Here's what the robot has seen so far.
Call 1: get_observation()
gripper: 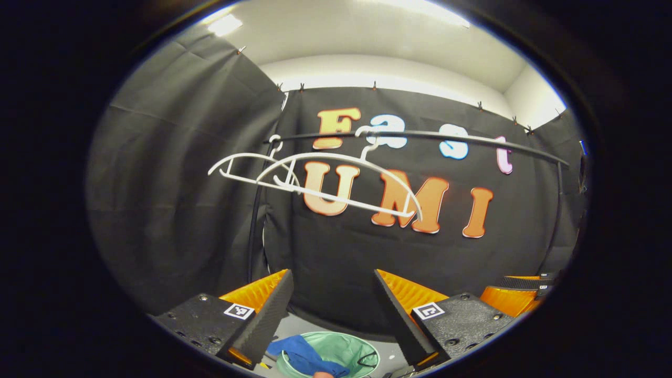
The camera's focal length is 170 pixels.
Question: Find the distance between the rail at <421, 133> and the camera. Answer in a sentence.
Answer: Relative to the camera, the rail at <421, 133> sits at a depth of 30.6 centimeters.

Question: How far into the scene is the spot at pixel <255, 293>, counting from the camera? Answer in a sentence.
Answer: The z-distance from the camera to the spot at pixel <255, 293> is 9.8 centimeters.

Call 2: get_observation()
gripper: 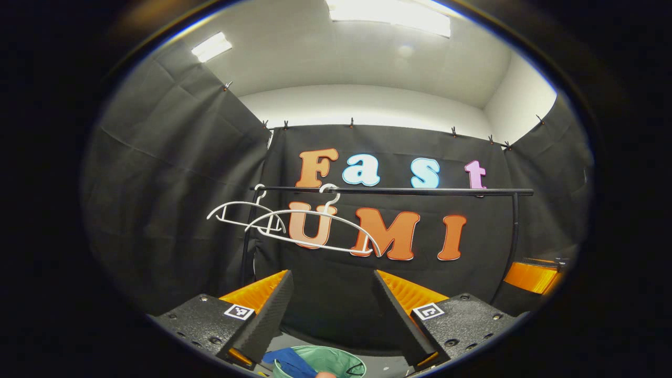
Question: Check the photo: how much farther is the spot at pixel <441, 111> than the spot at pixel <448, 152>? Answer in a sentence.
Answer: The spot at pixel <441, 111> is farther from the camera than the spot at pixel <448, 152> by 92.4 centimeters.

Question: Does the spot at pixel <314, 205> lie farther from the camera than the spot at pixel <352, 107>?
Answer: No.

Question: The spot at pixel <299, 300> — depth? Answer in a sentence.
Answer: From the lens, the spot at pixel <299, 300> is about 83.2 centimeters away.

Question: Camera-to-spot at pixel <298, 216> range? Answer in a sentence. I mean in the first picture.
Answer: From the look of it, the spot at pixel <298, 216> is 97.2 centimeters from the camera.

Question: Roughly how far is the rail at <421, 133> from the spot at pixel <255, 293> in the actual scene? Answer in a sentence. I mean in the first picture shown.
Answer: The straight-line distance between the rail at <421, 133> and the spot at pixel <255, 293> is 39.6 centimeters.

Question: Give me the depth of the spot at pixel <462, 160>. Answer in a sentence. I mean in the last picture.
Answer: The range from the camera to the spot at pixel <462, 160> is 79.3 centimeters.

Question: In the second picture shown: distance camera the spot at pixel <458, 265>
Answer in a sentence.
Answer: The z-distance from the camera to the spot at pixel <458, 265> is 63.8 centimeters.

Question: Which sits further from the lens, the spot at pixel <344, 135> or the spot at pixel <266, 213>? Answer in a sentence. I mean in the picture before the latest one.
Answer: Of the two, the spot at pixel <266, 213> and the spot at pixel <344, 135>, the farther is the spot at pixel <266, 213>.

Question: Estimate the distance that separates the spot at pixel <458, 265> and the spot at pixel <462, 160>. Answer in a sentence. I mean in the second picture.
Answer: The spot at pixel <458, 265> and the spot at pixel <462, 160> sit about 69.5 centimeters from each other.

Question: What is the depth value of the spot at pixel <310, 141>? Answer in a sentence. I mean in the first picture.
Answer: The camera's distance to the spot at pixel <310, 141> comes out to 96.7 centimeters.

